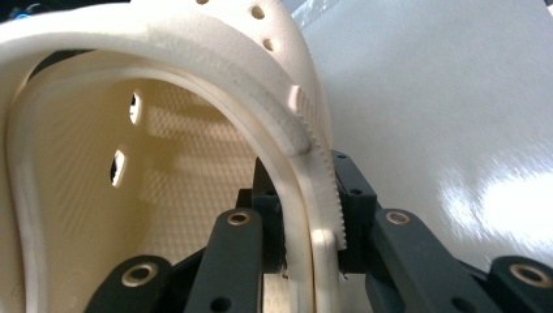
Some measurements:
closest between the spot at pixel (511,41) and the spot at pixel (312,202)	spot at pixel (312,202)
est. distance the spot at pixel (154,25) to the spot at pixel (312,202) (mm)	55
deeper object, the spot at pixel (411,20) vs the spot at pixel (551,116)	spot at pixel (411,20)
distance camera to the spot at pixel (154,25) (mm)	61
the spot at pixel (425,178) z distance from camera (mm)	150
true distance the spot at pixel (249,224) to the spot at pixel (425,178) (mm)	117
